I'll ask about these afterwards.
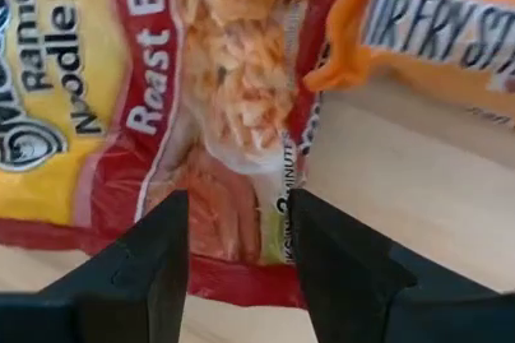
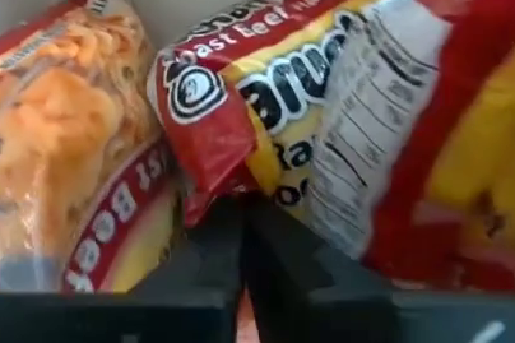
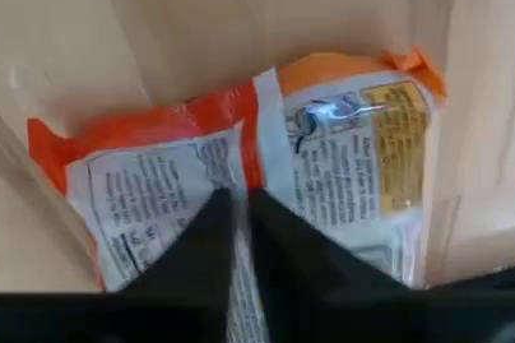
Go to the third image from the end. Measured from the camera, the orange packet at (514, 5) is 4 inches away.
